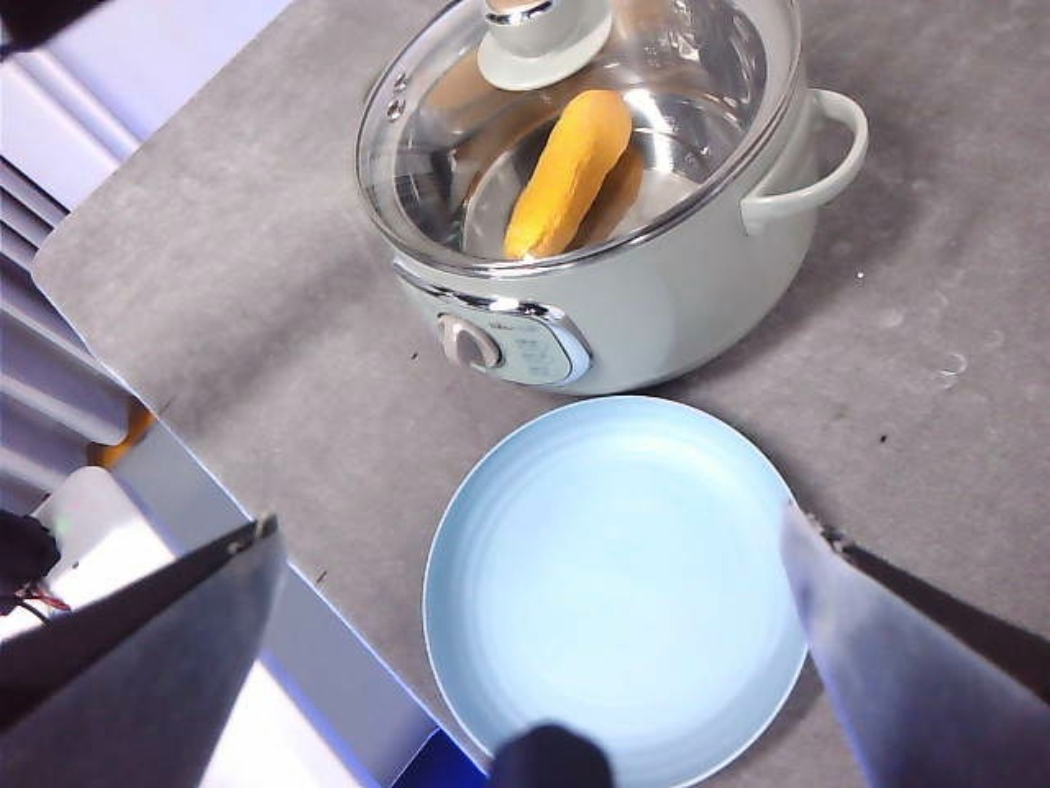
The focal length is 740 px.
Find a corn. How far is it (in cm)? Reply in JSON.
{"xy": [570, 173], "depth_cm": 42.2}
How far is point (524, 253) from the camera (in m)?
0.419
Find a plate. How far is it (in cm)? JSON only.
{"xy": [616, 581], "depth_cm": 38.9}
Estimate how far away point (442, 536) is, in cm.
41.9
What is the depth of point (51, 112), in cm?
136.4
